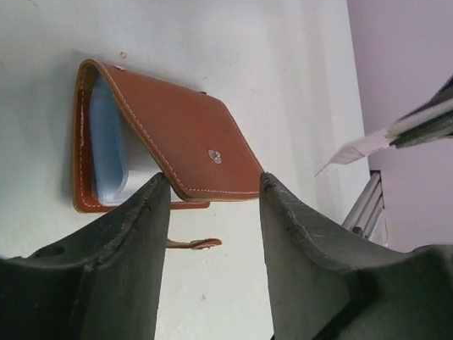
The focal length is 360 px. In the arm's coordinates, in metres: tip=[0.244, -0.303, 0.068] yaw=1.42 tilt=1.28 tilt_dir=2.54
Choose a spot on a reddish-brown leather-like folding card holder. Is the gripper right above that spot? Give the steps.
Reddish-brown leather-like folding card holder: pixel (182, 123)
Going straight down, the gripper lands at: (202, 181)
Error right in the picture ≈ 0.013 m (measured parallel to the ground, though from here the point appears left of the landing spot)
Error up in the picture ≈ 0.029 m
Picture right, in the arm's axes = (cos(yaw), sin(yaw)) = (cos(1.42), sin(1.42)) = (0.150, 0.989)
Picture up, in the arm's axes = (-sin(yaw), cos(yaw)) = (-0.989, 0.150)
Move = error right × picture right + error up × picture up = 0.013 × (0.150, 0.989) + 0.029 × (-0.989, 0.150) = (-0.027, 0.017) m
Goal = tip + move = (0.244, -0.303) + (-0.027, 0.017) = (0.217, -0.286) m
Distance to move = √((-0.027)² + 0.017²) = 0.032 m
Lined up (within 0.02 m)? 0.032 ≥ 0.02, so no
